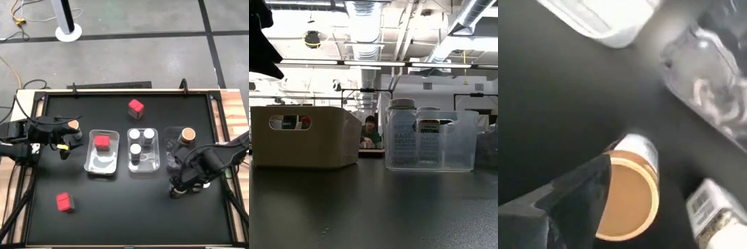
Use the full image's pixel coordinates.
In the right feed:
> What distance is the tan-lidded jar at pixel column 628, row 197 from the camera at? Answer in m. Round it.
0.15 m
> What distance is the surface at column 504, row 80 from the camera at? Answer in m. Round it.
0.28 m
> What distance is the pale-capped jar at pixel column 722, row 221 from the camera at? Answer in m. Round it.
0.16 m
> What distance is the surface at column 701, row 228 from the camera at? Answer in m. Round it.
0.18 m
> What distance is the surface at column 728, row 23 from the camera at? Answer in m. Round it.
0.22 m
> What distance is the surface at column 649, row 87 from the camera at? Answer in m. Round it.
0.25 m
